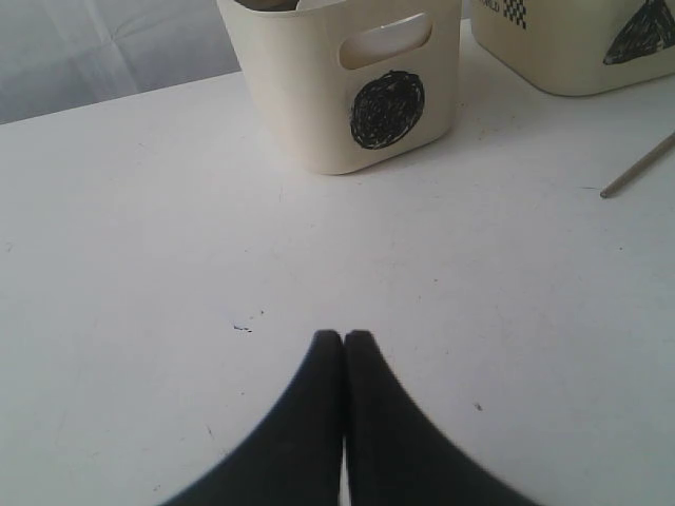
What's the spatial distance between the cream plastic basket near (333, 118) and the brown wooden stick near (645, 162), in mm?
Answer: 246 mm
